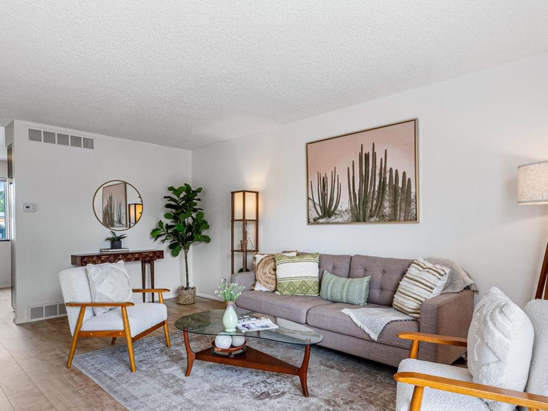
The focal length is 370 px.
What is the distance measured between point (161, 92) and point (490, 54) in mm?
2955

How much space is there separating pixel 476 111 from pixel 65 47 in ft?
11.3

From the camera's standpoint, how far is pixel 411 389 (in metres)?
1.67

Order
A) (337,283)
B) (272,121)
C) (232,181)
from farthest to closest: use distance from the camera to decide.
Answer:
(232,181) → (272,121) → (337,283)

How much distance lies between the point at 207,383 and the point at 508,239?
274cm

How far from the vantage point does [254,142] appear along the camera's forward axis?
17.9 feet

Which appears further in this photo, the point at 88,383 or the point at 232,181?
the point at 232,181

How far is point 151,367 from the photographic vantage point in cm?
296

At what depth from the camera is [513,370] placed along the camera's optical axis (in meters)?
1.50

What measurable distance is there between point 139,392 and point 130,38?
2546 millimetres

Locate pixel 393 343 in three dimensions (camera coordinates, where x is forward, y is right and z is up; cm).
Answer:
(281, 92, -107)

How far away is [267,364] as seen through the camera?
2.62 m

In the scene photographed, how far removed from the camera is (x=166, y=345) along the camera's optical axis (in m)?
3.49

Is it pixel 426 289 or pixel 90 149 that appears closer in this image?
pixel 426 289

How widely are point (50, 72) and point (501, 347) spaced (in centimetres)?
381

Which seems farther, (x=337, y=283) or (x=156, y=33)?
(x=337, y=283)

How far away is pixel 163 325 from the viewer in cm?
344

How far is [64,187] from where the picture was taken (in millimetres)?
5008

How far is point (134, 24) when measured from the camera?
2539 mm

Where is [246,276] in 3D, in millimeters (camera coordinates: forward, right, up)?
(4398, -342, -878)

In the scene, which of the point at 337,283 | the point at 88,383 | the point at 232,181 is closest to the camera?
the point at 88,383

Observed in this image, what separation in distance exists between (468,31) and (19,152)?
5.00 meters

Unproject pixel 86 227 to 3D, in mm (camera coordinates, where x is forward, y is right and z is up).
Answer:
(5205, -2710, -324)
